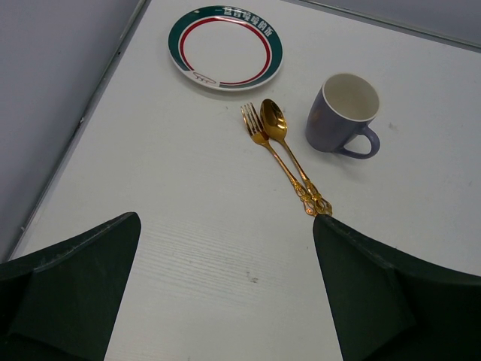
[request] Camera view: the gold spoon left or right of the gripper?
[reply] right
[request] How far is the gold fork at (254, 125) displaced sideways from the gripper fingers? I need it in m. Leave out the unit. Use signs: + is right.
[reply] +0.030
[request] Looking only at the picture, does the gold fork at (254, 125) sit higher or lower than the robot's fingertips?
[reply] higher
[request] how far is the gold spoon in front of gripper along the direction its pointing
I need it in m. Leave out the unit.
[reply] 0.282
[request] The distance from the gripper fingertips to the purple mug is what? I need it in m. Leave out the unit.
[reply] 0.282
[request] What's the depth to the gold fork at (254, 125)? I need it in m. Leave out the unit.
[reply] 0.457
